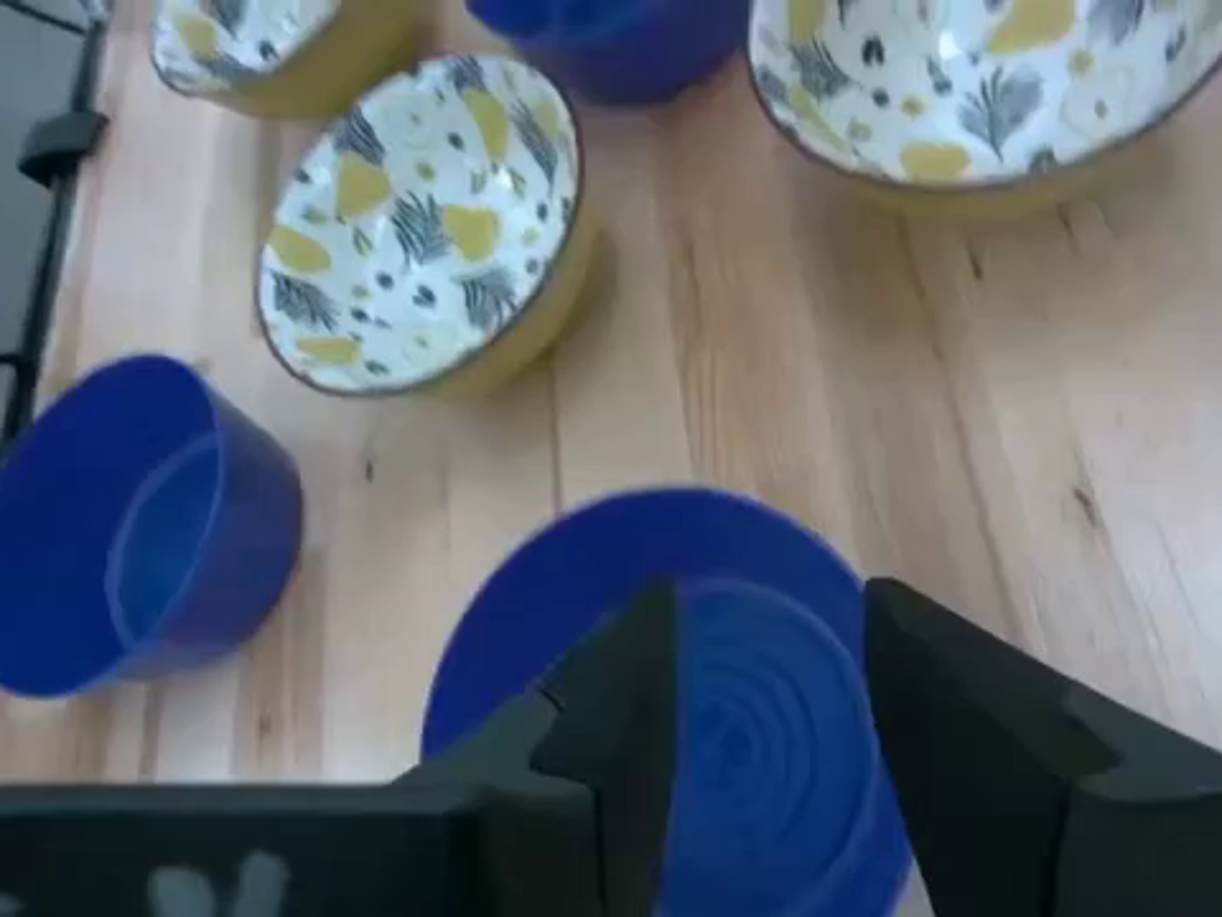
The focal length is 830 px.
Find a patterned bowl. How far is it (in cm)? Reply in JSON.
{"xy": [283, 59], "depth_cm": 30.3}
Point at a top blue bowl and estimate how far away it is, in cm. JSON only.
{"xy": [785, 844], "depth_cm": 20.5}
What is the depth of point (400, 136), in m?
0.285
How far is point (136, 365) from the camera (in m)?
0.293
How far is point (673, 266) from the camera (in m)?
0.277
